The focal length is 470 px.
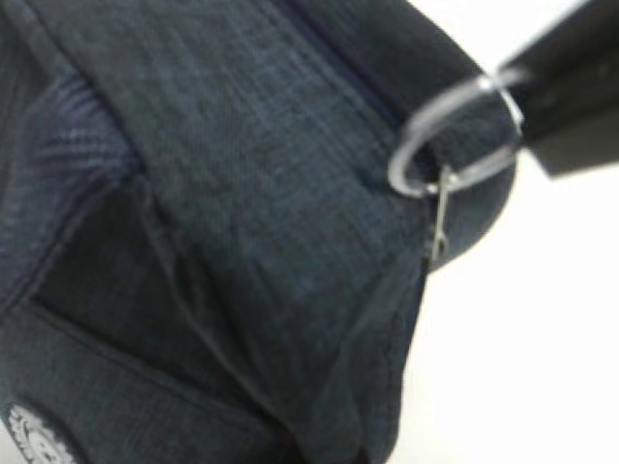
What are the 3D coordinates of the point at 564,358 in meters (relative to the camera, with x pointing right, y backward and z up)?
(0.151, -0.288, -0.084)

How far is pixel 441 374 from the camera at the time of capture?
11.33 inches

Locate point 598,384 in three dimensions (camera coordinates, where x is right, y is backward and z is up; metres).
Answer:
(0.170, -0.285, -0.098)

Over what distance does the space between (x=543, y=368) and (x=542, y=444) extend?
4.2cm

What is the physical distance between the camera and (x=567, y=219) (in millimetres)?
303

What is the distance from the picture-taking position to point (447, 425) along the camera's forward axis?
282 mm

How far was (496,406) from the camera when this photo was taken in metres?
0.283

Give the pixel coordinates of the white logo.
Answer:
(34, 444)

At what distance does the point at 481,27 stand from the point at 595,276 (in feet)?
0.593

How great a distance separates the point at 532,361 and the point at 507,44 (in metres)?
0.207

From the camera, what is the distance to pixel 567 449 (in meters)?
0.278

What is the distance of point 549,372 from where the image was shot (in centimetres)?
28.6

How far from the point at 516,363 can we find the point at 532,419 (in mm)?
32

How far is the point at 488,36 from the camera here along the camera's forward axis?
32.7 cm

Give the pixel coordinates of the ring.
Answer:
[455,134]

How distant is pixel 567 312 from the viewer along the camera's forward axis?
0.293 metres
